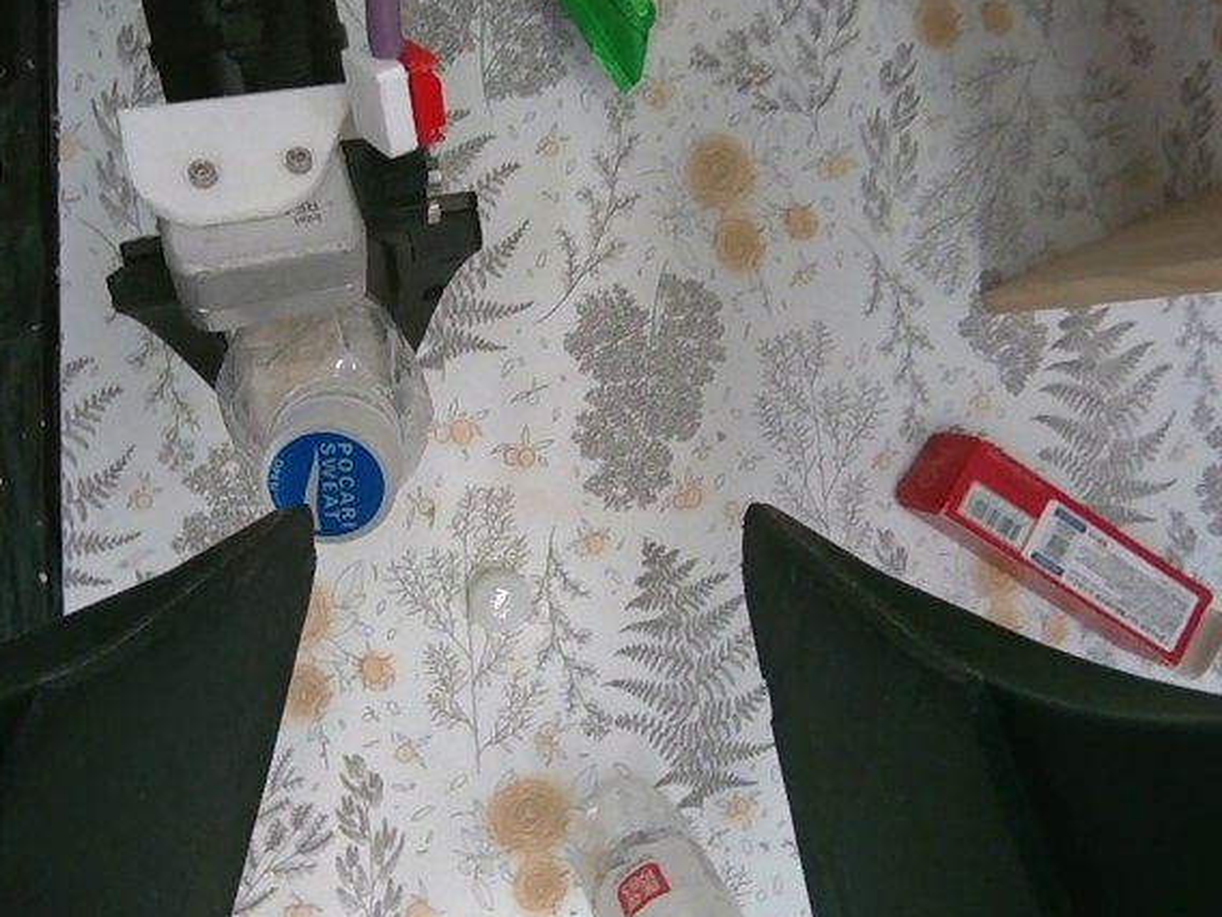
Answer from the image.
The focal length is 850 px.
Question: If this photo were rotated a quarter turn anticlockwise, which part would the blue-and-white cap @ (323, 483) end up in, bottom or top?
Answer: bottom

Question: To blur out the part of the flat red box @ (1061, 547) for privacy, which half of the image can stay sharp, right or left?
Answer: left

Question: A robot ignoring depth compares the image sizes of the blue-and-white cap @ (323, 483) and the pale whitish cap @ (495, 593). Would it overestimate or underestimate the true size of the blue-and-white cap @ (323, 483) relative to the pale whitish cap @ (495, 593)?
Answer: overestimate

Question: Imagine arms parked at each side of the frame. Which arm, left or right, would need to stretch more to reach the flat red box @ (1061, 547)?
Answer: left

